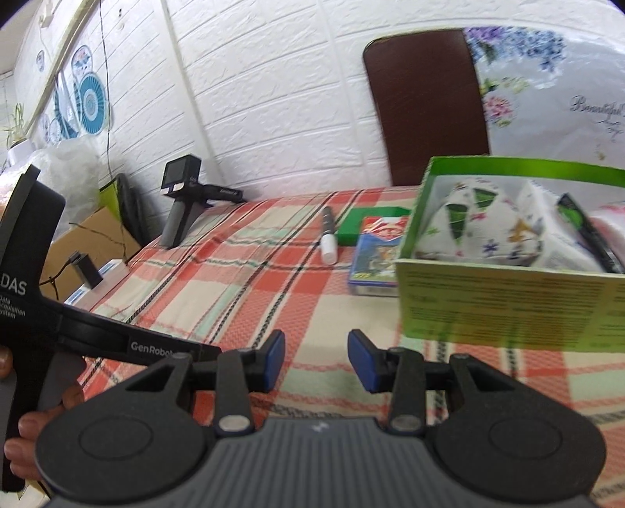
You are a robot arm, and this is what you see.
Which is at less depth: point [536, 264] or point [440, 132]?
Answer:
Point [536, 264]
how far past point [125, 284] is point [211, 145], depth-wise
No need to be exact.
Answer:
Approximately 14cm
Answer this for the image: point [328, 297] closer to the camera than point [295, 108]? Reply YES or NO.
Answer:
YES
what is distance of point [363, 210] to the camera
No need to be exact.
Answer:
Approximately 34cm
